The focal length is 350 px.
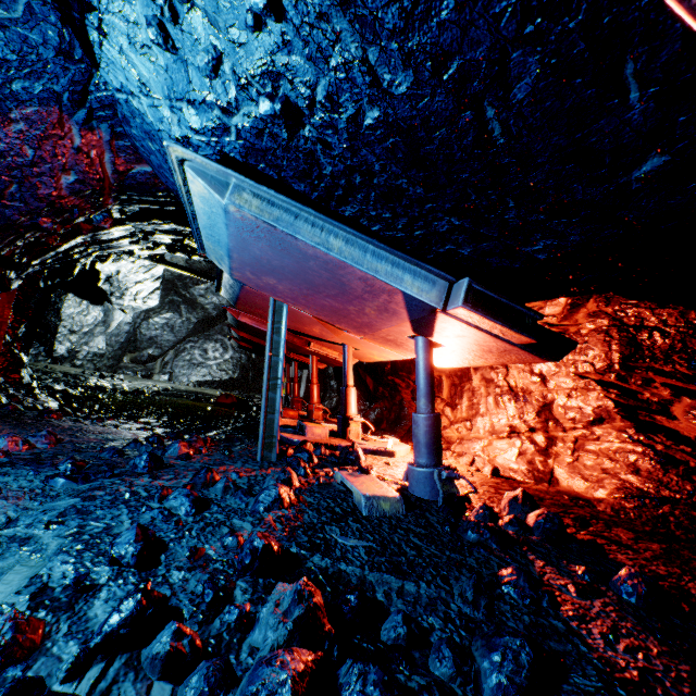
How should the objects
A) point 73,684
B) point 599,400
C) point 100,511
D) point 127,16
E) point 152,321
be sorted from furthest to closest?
point 152,321 > point 599,400 > point 100,511 > point 127,16 > point 73,684

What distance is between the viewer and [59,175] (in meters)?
3.45

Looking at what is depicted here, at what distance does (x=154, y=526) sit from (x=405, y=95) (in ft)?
8.27

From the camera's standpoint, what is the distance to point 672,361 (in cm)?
321

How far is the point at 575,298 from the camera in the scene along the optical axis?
3.79 metres

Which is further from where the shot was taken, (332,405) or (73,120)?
(332,405)

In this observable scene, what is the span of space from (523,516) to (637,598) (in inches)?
38.0

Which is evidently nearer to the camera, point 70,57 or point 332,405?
point 70,57

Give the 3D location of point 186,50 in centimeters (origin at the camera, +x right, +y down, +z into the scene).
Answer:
(-79, -145, 169)

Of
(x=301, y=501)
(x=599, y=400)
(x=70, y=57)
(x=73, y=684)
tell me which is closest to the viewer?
(x=73, y=684)

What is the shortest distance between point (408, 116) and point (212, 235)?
188 centimetres

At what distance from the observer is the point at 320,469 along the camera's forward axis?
355 cm

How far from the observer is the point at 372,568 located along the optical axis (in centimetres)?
190

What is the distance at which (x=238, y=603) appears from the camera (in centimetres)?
155

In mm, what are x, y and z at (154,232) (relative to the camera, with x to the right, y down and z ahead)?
(-3423, -2054, 6172)

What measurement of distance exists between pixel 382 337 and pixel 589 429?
9.02 ft

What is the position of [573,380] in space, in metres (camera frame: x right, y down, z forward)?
(2.70, 0.38, 4.16)

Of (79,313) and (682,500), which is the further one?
(79,313)

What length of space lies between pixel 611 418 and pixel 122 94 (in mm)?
5191

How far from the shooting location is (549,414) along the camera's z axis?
458cm

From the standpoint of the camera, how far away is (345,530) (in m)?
2.24

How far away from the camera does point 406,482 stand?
135 inches

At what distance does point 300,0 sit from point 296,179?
899 mm
